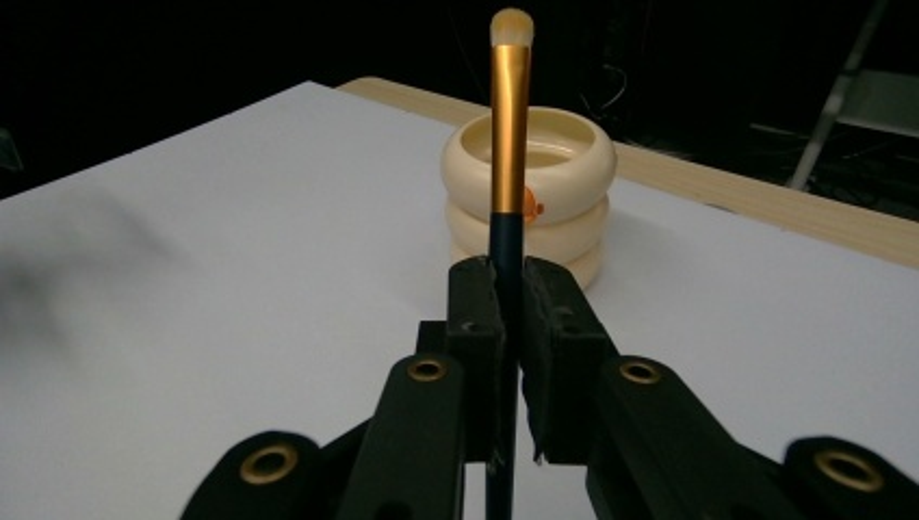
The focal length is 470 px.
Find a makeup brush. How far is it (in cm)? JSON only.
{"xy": [512, 24], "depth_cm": 8.0}
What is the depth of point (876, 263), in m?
0.306
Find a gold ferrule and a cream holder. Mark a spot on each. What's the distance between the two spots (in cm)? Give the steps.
Gold ferrule: at (508, 55), depth ≈ 8.2 cm
Cream holder: at (560, 224), depth ≈ 25.9 cm
Difference across the image ≈ 5.0 cm
Depth difference = 25.9 − 8.2 = 17.7 cm
Straight-line distance = √(difference across the image² + depth difference²) = √(5.0² + 17.7²) = 18.4 cm
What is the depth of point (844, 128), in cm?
150.7
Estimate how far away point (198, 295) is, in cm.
34.1
